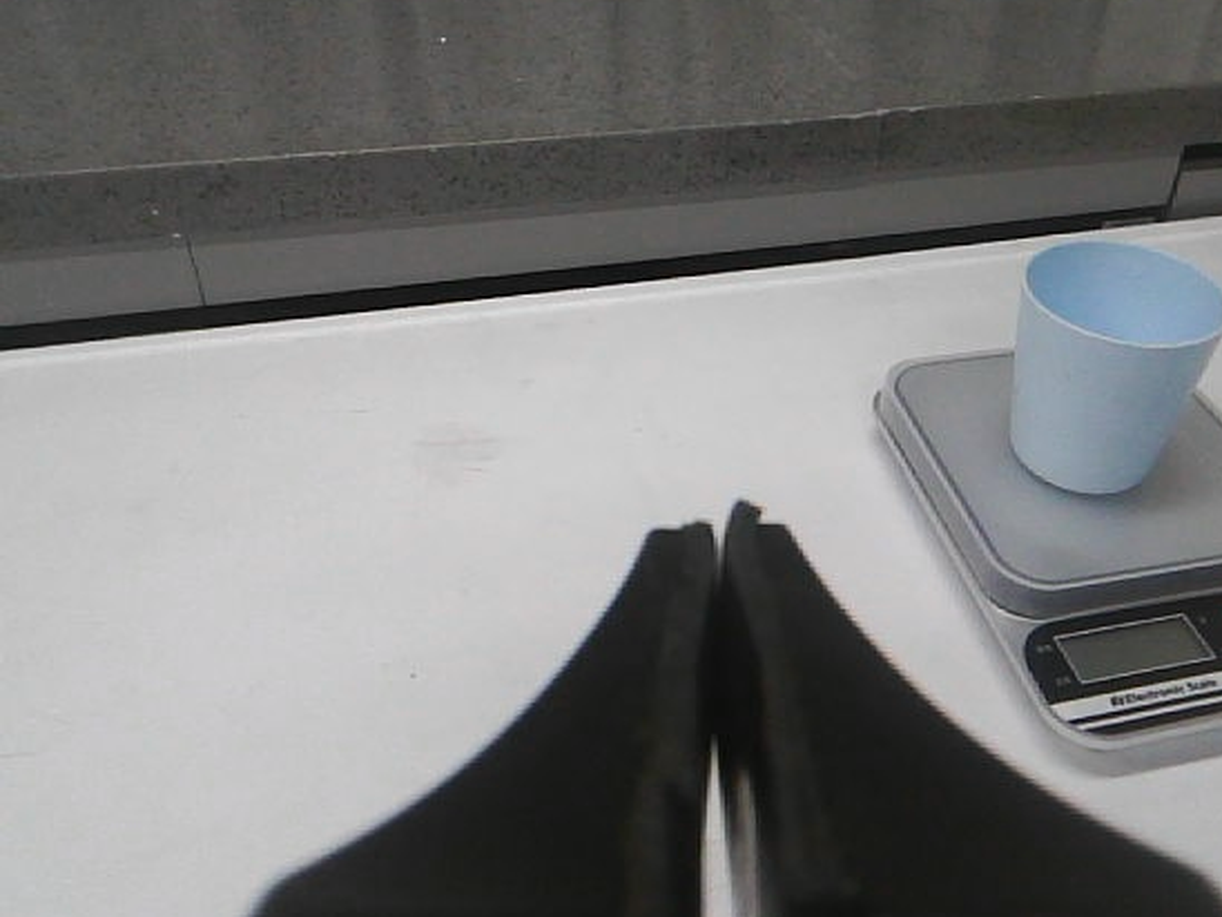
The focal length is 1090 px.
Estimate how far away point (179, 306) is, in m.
0.591
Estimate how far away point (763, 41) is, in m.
0.702
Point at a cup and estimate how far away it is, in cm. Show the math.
Location: (1122, 322)
Opposite edges: (1037, 475), (1149, 250)
Apparent span = √((1149 − 1037)² + (475 − 250)²) = 251 px
Real span ≈ 10.1 cm
Depth = focal length × real span ÷ apparent span = 1090 × 10.1 ÷ 251 = 43.9 cm
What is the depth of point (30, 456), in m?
0.503
